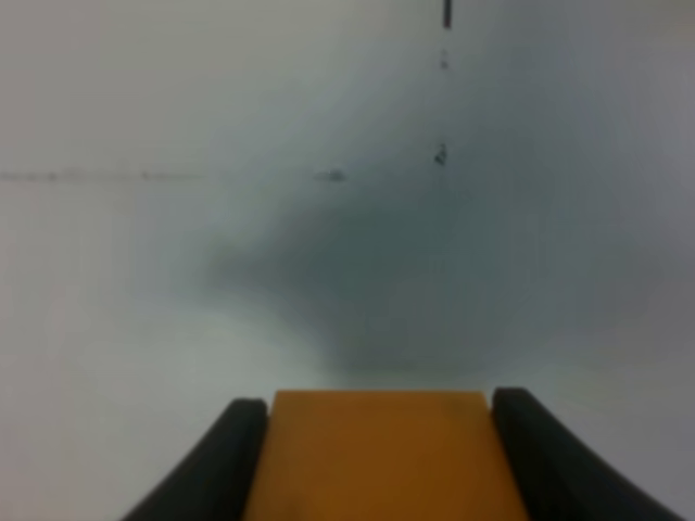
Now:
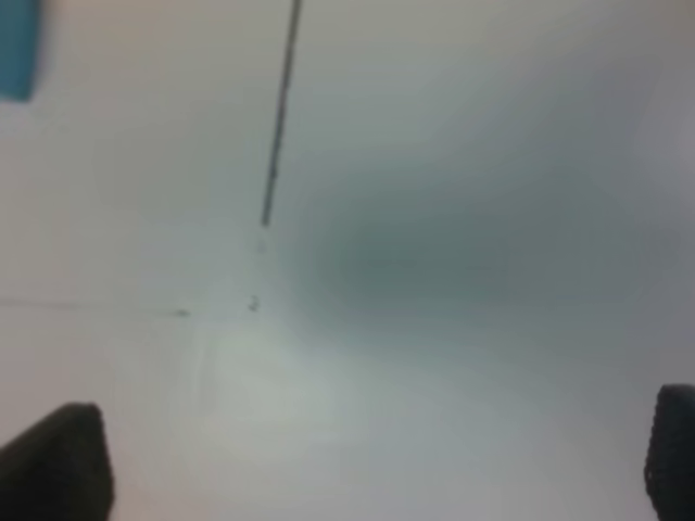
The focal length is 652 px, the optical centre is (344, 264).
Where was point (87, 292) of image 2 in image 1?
[168, 152]
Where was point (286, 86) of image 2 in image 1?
out of view
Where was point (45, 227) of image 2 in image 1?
[92, 56]
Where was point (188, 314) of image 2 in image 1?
[321, 173]
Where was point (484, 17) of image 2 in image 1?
out of view
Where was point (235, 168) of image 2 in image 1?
out of view
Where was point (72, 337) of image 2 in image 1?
[153, 219]
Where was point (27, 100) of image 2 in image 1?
out of view
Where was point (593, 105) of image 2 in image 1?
out of view
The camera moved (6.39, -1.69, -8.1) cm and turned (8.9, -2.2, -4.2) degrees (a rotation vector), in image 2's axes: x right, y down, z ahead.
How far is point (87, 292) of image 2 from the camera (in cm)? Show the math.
Match in image 1: (168, 152)
Lens distortion: small
Without the rotation = (168, 152) rotated by (-8.9, 2.2, 4.2) degrees = (202, 244)
Shift in x = 202 − 87 = 115 px
Pixels from centre = 202 − 344 = -142 px
Depth = (focal length × move right − pixels from centre × move ahead) ÷ shift = (652 × 6.39 − (-142) × (-8.1)) ÷ 115 = (4166.28 − 1150.2) ÷ 115 = 3016.08 ÷ 115 = 26.2 cm
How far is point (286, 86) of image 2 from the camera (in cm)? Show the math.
Match in image 1: out of view, so can't triangulate
Estimated depth ≈ 25.7 cm
